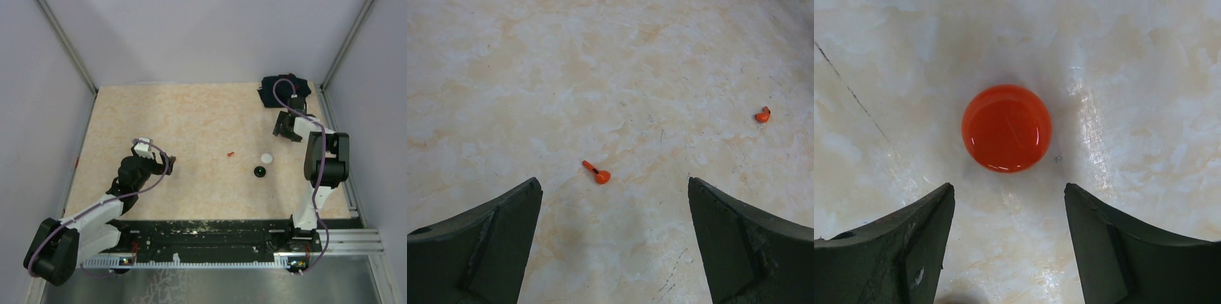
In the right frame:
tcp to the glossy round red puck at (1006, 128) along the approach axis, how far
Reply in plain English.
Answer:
Projected onto the approach axis, the distance from the fingertips to the glossy round red puck at (1006, 128) comes to 1.2 centimeters.
